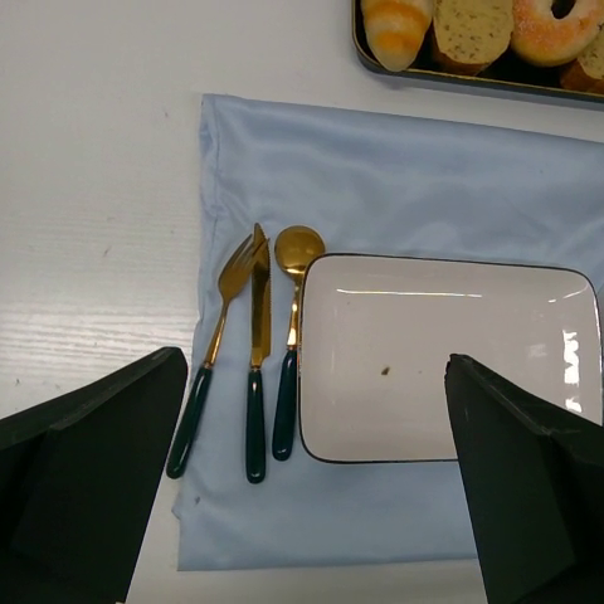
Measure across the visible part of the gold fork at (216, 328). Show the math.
Real size ~ 18.7 cm
Edges: (167, 475), (249, 234)
Size in pixels = sqrt((249 - 167)**2 + (475 - 234)**2) = 255 px
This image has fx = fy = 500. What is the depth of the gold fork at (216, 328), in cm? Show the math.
Distance from the camera = focal length * real size / size in pixels = 500 * 18.7 / 255 = 36.7 cm
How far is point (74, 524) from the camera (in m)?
0.09
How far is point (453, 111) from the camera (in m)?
0.45
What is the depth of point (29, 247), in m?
0.36
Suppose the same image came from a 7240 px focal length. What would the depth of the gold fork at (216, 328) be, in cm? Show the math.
Distance from the camera = focal length * real size / size in pixels = 7240 * 18.7 / 255 = 530.9 cm
